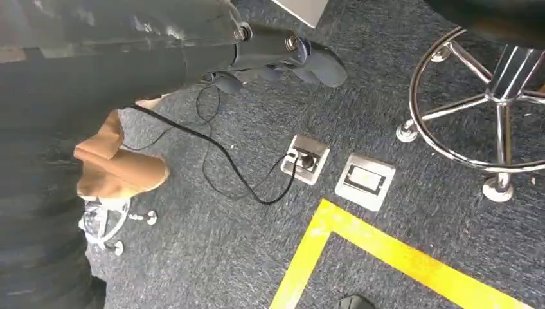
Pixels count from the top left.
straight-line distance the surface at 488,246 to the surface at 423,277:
141 millimeters
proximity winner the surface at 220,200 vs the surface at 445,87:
the surface at 445,87
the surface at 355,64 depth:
778 millimeters
